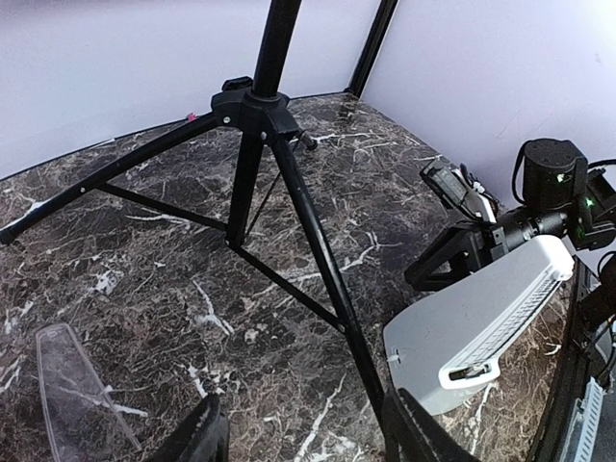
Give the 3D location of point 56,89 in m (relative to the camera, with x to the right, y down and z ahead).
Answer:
(-0.338, -0.198, 0.342)

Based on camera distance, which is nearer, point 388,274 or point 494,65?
point 388,274

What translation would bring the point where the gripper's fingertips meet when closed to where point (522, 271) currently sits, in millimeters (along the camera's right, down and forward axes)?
(155, -26, 104)

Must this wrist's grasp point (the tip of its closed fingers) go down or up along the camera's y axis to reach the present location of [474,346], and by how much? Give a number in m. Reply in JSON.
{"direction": "down", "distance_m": 0.038}

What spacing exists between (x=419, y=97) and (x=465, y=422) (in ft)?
2.42

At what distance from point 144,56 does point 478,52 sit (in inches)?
27.03

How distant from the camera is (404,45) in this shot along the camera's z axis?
0.72 metres

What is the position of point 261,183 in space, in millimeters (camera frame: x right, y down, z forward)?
(-54, -69, 461)

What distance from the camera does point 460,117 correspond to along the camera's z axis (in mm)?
703

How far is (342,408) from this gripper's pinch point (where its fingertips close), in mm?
213

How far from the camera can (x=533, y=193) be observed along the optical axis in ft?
0.91

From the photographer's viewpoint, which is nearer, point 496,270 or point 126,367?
point 496,270

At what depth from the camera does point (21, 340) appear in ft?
0.73

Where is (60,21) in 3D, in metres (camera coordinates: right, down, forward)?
(-0.305, -0.268, 0.281)

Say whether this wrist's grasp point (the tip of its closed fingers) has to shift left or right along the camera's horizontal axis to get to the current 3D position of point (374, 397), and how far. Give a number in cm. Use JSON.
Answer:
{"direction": "right", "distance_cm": 5.5}

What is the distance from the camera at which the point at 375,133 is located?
672 millimetres

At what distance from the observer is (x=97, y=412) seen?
8.30 inches

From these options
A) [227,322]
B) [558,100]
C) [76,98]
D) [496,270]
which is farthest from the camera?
[558,100]

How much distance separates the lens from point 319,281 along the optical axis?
368mm

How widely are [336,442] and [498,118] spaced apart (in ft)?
2.39

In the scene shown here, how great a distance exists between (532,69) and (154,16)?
73.2 centimetres

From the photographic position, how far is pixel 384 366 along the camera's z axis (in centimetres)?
31.4

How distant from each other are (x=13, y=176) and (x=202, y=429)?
0.49 m

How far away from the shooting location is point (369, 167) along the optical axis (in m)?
0.57

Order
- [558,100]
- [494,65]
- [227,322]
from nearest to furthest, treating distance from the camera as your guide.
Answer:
[227,322], [558,100], [494,65]

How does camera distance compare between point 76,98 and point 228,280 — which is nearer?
point 228,280

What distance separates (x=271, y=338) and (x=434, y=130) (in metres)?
0.69
